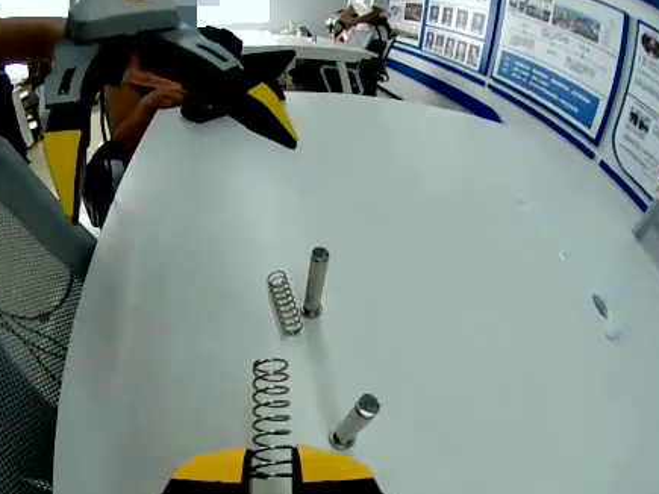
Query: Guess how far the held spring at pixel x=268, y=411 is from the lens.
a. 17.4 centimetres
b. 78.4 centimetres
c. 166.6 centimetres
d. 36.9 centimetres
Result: a
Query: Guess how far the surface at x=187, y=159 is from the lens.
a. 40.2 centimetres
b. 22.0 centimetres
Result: a
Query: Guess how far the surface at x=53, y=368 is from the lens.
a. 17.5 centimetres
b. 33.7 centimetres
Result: a
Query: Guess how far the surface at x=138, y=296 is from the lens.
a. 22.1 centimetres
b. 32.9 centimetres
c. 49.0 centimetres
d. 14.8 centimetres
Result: a
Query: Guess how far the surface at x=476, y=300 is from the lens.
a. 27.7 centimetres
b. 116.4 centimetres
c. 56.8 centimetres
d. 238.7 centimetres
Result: a
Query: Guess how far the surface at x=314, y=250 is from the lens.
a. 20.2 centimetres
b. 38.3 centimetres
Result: a
